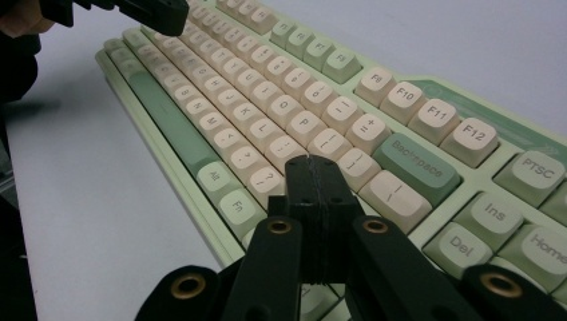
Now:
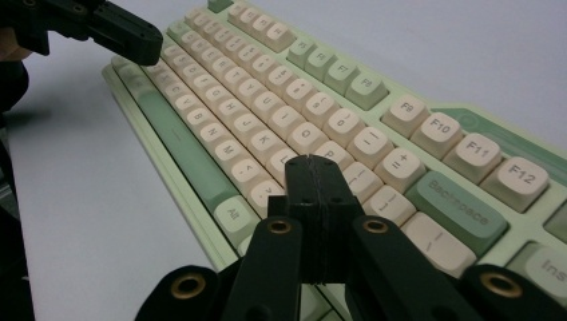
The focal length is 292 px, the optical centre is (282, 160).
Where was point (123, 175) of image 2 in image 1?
[115, 151]
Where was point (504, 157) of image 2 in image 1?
[460, 119]
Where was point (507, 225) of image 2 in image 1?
[460, 179]
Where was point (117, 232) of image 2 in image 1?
[108, 201]
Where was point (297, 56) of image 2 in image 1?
[279, 37]
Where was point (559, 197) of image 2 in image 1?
[508, 153]
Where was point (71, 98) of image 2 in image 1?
[66, 83]
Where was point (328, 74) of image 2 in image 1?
[307, 52]
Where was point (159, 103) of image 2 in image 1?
[149, 82]
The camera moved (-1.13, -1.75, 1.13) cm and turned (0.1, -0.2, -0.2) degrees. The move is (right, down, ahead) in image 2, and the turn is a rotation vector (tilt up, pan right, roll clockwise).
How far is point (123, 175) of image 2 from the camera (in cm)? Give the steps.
In image 1: (115, 151)
Lens distortion: small
With the camera's turn undone = (115, 151) rotated by (-0.1, 0.2, 0.2) degrees = (116, 151)
Shift in y = 151 - 175 = -24 px
Pixels from centre = 151 - 160 = -9 px
Depth = (focal length * move down - pixels from centre * move ahead) / shift = (292 * (-1.75) - (-9) * 1.13) / (-24) = (-511 - (-10.17)) / (-24) = -500.83 / (-24) = 20.9 cm
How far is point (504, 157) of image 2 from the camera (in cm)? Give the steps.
In image 1: (460, 119)
Lens distortion: small
With the camera's turn undone = (460, 119) rotated by (-0.1, 0.2, 0.2) degrees = (461, 120)
Shift in x = 461 - 504 = -43 px
Pixels from centre = 461 - 282 = 179 px
Depth = (focal length * move right - pixels from centre * move ahead) / shift = (292 * (-1.13) - 179 * 1.13) / (-43) = (-329.96 - 202.27) / (-43) = -532.23 / (-43) = 12.4 cm
